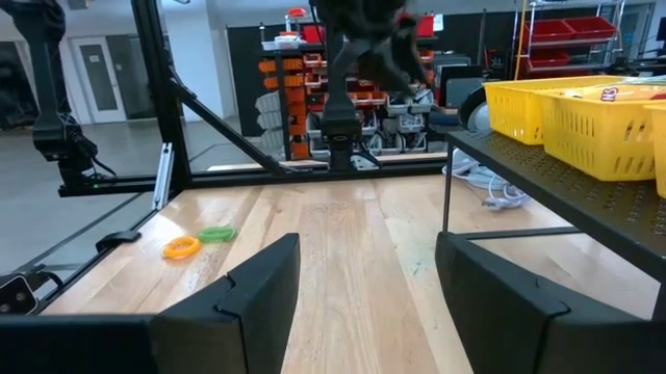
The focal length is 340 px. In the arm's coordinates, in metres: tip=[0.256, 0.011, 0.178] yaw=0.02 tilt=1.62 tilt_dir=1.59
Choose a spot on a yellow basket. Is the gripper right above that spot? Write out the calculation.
Yellow basket: at (597, 131)
Where the gripper would land: below the image
Gap right in the image ~ 0.173 m
Gap up in the image ~ 0.132 m
Image right, in the arm's axes = (cos(yaw), sin(yaw)) = (cos(0.02), sin(0.02)) = (1.000, 0.020)
Image up, in the arm's axes = (-sin(yaw), cos(yaw)) = (-0.020, 1.000)
Move = gap right * image right + gap up * image up = 0.173 * (1.000, 0.020) + 0.132 * (-0.020, 1.000) = (0.170, 0.135) m
Goal = tip + move = (0.256, 0.011) + (0.170, 0.135) = (0.426, 0.146) m
Distance to move = sqrt(0.170**2 + 0.135**2) = 0.217 m
Lined up (within 0.02 m)? 0.217 >= 0.02, so no
